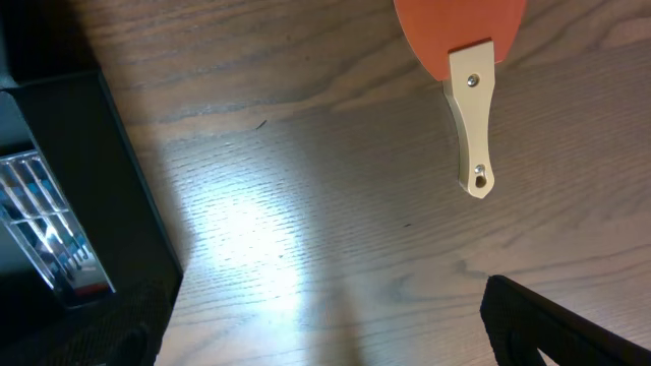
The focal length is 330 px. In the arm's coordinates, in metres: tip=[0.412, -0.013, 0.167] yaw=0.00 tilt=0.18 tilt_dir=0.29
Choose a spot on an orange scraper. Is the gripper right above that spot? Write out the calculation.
Orange scraper: at (460, 31)
Spot straight below the gripper: (285, 142)
Gap right in the picture ≈ 0.124 m
Gap up in the picture ≈ 0.082 m
Picture right, in the arm's axes = (cos(yaw), sin(yaw)) = (cos(0.00), sin(0.00)) = (1.000, 0.000)
Picture up, in the arm's axes = (-sin(yaw), cos(yaw)) = (0.000, 1.000)
Move = gap right × picture right + gap up × picture up = 0.124 × (1.000, 0.000) + 0.082 × (0.000, 1.000) = (0.124, 0.082) m
New position = tip + move = (0.412, -0.013) + (0.124, 0.082) = (0.536, 0.069) m
Distance to move = √(0.124² + 0.082²) = 0.149 m
Lined up (within 0.02 m)? 0.149 ≥ 0.02, so no
